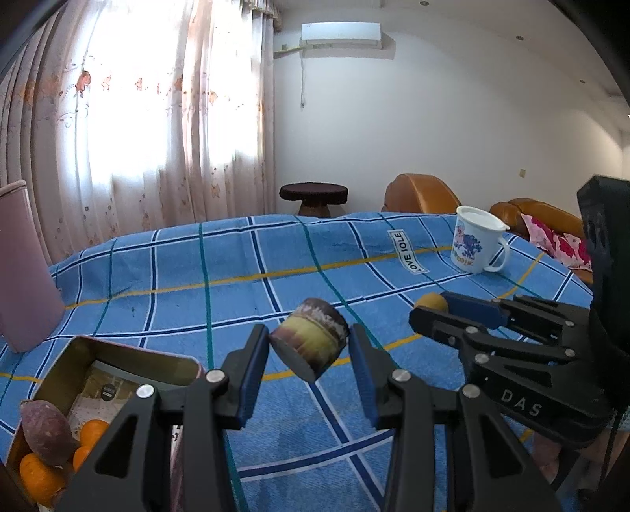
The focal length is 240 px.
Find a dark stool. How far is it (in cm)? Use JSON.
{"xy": [315, 196], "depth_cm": 193.9}
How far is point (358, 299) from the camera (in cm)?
28.4
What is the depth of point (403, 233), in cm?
39.0
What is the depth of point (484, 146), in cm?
179.6
